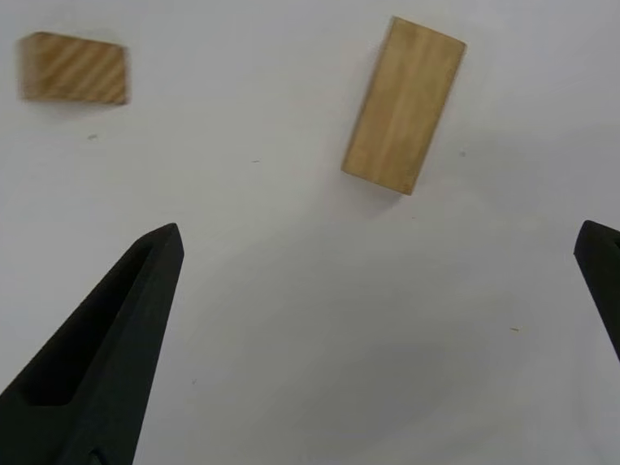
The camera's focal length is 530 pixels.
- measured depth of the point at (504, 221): 23 centimeters.
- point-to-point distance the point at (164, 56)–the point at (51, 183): 8 centimeters.
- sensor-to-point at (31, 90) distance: 24 centimeters.
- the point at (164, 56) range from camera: 24 centimeters.
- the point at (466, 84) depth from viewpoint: 22 centimeters.
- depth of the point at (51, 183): 25 centimeters.
